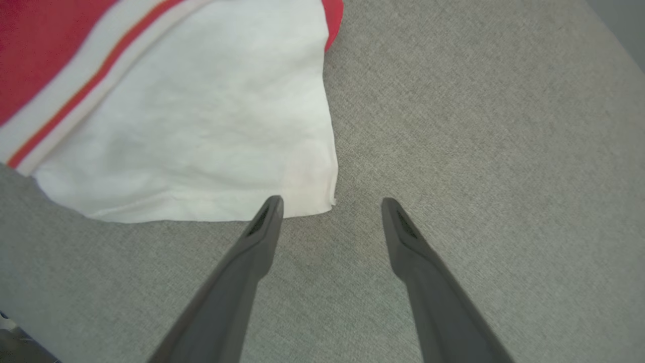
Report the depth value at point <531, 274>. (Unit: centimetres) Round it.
around 17cm
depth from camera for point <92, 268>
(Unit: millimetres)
around 141mm
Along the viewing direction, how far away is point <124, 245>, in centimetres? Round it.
around 14cm
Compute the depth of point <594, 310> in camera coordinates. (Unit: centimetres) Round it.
around 18cm
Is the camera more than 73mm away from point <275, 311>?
yes
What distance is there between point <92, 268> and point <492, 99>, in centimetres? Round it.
around 27cm
